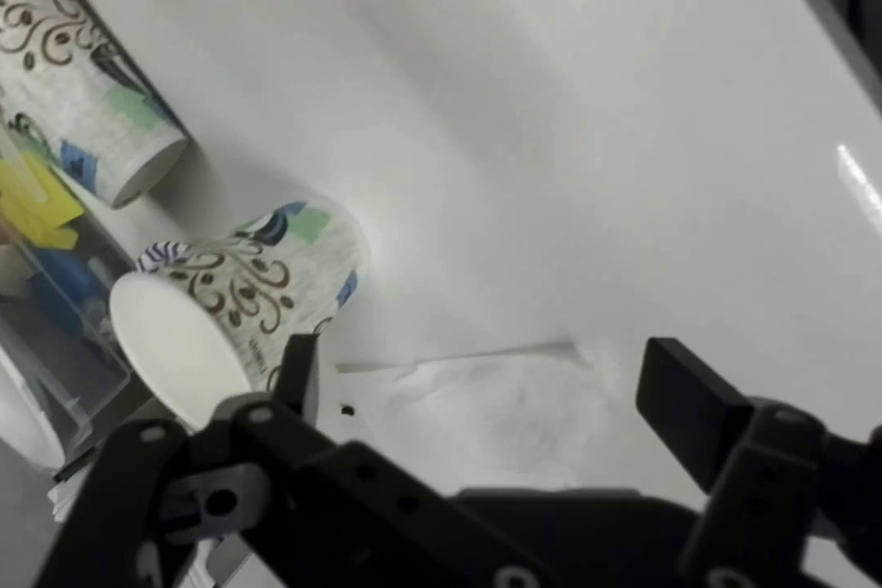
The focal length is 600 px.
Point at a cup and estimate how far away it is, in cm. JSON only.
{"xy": [208, 311], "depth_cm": 26.6}
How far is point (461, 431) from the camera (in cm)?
35.7
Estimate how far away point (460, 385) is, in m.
0.336
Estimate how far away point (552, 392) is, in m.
0.302
